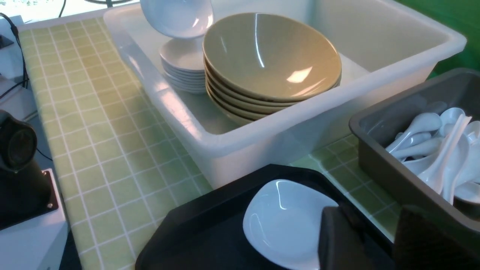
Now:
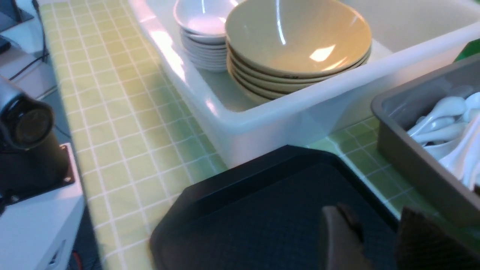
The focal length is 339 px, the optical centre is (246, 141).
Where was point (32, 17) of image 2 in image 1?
[12, 42]
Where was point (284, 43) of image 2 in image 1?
[263, 66]
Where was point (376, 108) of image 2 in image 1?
[354, 127]
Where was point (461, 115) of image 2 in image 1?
[437, 130]
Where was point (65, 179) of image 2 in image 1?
[48, 205]
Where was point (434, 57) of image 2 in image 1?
[407, 76]
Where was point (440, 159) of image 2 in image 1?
[419, 174]
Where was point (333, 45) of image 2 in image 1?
[311, 66]
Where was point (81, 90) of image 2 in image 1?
[62, 115]
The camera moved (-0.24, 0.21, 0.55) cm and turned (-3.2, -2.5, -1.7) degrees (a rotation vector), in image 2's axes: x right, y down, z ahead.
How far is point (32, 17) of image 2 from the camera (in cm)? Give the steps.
In image 1: (12, 42)
Lens distortion: small
With the camera's turn undone = (12, 42) rotated by (3.2, 2.5, 1.7) degrees = (32, 18)
Shift in y = 18 - 17 = 1 px, too small to triangulate
Depth ≈ 105.4 cm
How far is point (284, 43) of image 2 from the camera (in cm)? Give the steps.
In image 1: (263, 66)
Lens distortion: small
With the camera's turn undone = (263, 66) rotated by (3.2, 2.5, 1.7) degrees = (281, 46)
Shift in x = 281 - 284 = -3 px, too small to triangulate
Depth ≈ 59.6 cm
